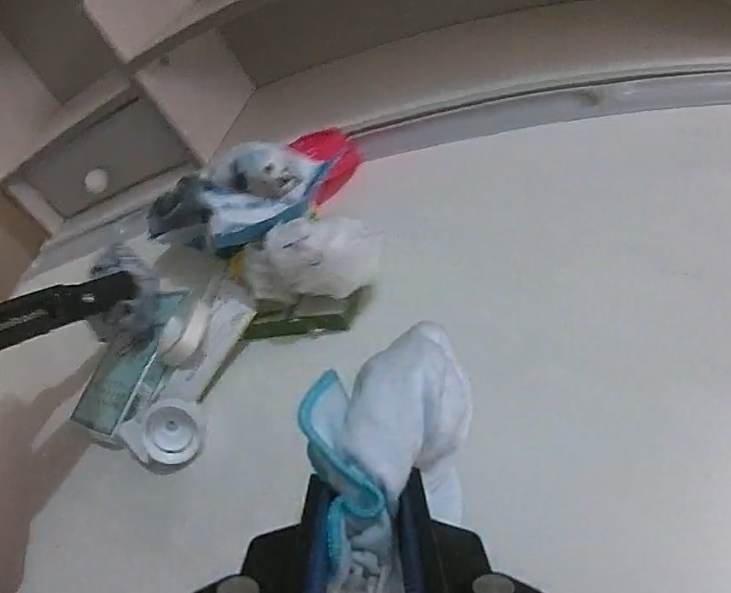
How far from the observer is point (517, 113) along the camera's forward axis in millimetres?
319

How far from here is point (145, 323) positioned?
0.28 meters

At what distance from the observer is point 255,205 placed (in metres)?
0.26

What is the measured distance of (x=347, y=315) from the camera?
0.838 feet

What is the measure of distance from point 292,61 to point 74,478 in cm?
42.9

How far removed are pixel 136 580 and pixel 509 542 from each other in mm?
178

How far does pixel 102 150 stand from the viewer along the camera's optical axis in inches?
18.06

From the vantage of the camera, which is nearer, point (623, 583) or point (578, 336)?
point (623, 583)

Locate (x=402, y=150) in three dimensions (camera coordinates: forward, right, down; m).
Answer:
(0.339, 0.024, -0.097)

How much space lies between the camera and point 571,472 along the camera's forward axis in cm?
17.0

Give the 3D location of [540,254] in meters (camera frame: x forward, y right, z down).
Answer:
(0.239, 0.082, -0.021)

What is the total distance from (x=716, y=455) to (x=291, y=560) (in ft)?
0.51

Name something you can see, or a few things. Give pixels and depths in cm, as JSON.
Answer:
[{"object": "pale blue sock", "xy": [412, 402], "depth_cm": 11.7}]

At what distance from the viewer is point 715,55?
290 millimetres

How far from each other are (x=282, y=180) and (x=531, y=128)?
15.5 centimetres

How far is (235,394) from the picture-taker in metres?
0.26

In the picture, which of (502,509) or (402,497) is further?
(502,509)

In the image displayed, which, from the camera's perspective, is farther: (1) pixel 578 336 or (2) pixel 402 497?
(1) pixel 578 336
